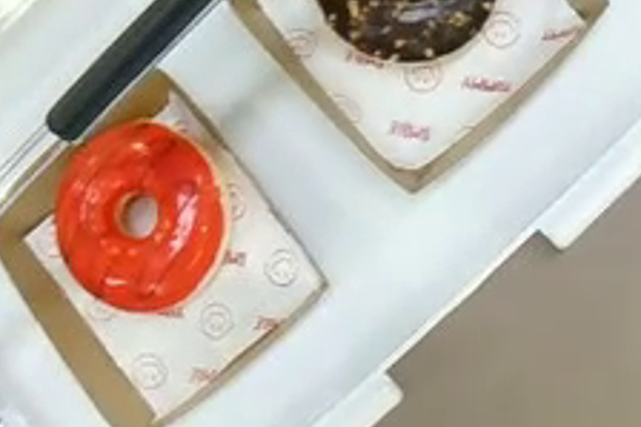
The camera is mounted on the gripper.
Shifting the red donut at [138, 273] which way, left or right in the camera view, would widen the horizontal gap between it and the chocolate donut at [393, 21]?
left

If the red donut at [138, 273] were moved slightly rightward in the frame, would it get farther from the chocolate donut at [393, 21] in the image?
no

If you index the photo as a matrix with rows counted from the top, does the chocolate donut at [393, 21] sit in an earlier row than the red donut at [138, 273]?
yes

